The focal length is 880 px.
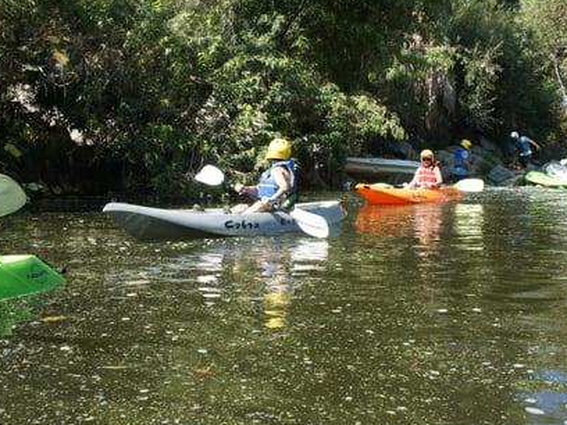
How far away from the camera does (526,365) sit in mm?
4539

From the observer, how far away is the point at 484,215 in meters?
13.6

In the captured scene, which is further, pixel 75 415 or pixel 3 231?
pixel 3 231

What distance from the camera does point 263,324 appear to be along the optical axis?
18.3 feet

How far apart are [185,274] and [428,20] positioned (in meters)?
19.0

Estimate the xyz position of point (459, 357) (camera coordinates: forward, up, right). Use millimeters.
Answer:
(4716, -784, 948)

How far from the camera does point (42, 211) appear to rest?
14.0 metres

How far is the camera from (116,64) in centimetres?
1639

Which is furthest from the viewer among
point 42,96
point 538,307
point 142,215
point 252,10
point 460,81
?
point 460,81

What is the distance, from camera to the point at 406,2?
71.8 feet

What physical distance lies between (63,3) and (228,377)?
42.2 feet

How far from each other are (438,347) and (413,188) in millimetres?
11668

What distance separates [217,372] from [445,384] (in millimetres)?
1147

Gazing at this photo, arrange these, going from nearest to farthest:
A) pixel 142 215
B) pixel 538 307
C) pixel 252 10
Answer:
pixel 538 307 → pixel 142 215 → pixel 252 10

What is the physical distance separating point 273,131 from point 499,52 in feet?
47.5

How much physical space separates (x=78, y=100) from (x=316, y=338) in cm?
1219

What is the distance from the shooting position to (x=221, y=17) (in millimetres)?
20271

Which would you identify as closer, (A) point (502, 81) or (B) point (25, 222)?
(B) point (25, 222)

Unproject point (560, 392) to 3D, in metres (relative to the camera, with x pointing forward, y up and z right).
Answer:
(4.08, -0.85, 1.30)

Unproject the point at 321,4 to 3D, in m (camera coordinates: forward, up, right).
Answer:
(21.71, 5.14, 0.94)

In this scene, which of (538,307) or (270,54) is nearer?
(538,307)

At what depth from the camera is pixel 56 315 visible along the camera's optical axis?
5923mm

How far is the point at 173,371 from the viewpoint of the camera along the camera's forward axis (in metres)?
4.54
